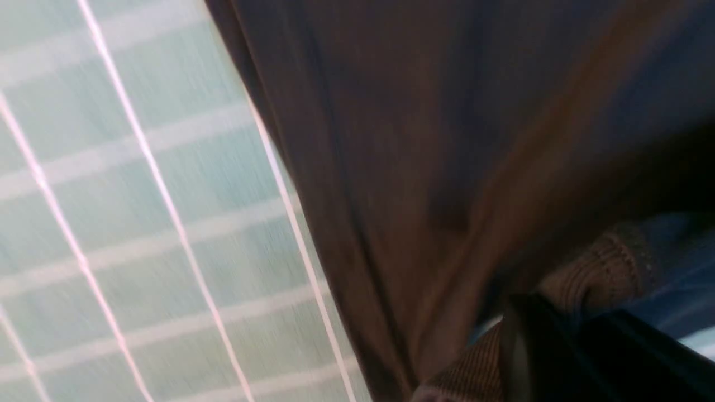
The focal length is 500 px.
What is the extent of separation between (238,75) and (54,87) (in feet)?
0.250

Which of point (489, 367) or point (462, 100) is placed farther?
point (462, 100)

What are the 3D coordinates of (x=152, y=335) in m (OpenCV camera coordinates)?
(-0.100, 0.062, 0.245)

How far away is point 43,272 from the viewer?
23.5 centimetres

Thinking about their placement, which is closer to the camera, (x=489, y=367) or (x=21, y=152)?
(x=489, y=367)

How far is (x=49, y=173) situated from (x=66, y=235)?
2.9cm

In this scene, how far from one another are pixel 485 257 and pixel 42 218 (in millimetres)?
198

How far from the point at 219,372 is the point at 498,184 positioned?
162 mm

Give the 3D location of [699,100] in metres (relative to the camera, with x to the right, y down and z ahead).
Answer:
(0.135, -0.042, 0.201)

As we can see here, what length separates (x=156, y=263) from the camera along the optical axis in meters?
0.234

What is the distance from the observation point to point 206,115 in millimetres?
210

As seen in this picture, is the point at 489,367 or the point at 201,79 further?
the point at 201,79

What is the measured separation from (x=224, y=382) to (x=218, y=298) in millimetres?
46

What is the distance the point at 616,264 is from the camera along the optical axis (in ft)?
0.373

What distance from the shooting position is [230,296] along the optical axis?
0.238m

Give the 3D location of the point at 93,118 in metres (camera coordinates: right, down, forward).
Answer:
(-0.111, -0.037, 0.211)

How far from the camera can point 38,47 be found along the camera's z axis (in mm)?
201

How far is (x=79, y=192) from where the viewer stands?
22.3 cm

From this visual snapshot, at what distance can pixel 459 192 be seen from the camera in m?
0.220

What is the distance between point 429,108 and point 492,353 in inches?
4.62

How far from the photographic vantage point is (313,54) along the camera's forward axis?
0.200 meters
